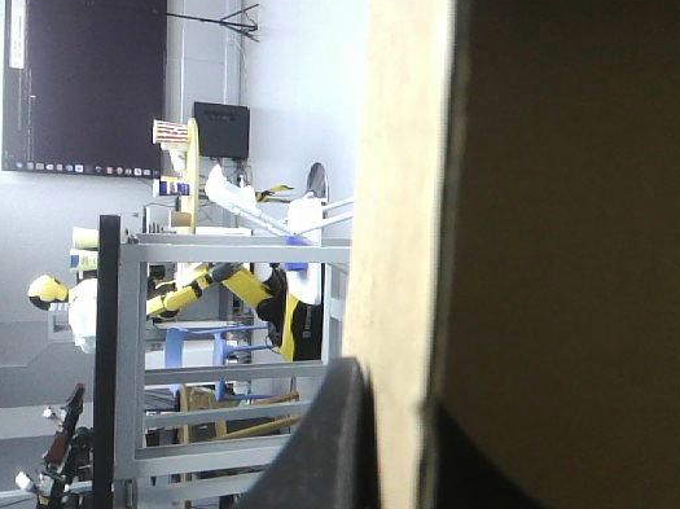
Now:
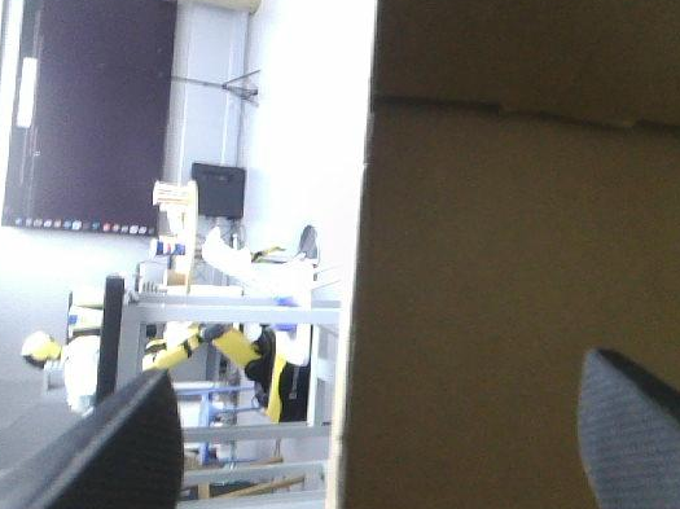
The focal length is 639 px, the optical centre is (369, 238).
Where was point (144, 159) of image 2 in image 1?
[143, 100]
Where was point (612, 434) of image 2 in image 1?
on the gripper
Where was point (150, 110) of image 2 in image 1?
[147, 47]
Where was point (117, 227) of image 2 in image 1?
[120, 169]
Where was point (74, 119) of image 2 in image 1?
[68, 59]
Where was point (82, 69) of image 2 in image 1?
[72, 5]
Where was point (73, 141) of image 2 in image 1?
[68, 83]
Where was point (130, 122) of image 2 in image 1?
[126, 61]
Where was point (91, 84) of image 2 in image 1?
[83, 21]
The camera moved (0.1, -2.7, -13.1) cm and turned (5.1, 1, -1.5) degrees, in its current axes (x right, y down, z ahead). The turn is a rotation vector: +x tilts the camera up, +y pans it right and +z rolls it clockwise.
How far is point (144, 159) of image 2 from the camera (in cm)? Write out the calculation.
In image 1: (143, 100)
Lens distortion: small
Without the rotation = (143, 100) rotated by (-5.1, -1, 1.5) degrees = (137, 152)
Shift in x = 137 - 144 = -7 px, too small to triangulate
Depth ~ 430.5 cm
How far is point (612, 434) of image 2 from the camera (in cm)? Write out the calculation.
In image 1: it moves with the camera, so can't triangulate
Depth ~ 10.5 cm
